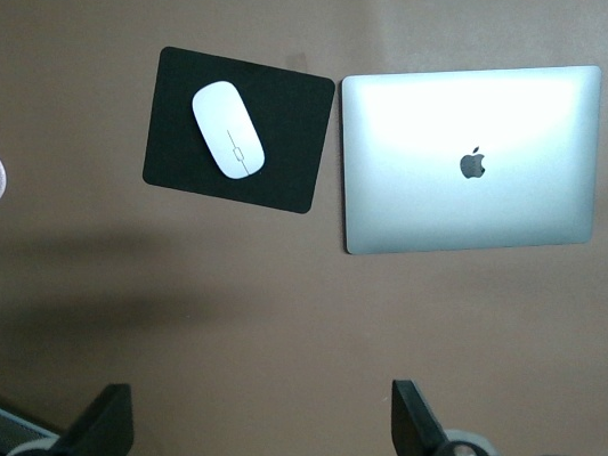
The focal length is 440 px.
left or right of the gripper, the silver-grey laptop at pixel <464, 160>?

Right

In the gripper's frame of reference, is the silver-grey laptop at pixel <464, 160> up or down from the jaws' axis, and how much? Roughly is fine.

4 inches up

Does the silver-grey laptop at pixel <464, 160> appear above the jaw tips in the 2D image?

Yes

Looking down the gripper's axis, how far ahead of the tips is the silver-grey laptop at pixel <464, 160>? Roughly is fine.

15 inches

